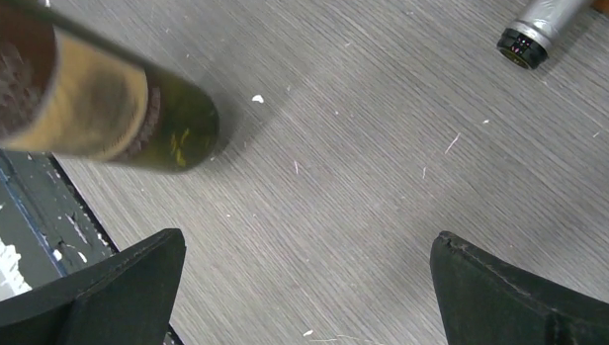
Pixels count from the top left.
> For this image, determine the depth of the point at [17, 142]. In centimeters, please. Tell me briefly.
I'd estimate 21.5 cm.
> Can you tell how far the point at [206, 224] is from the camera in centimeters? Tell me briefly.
Approximately 35.5 cm.
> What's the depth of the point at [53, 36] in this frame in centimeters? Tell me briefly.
I'd say 20.8 cm.
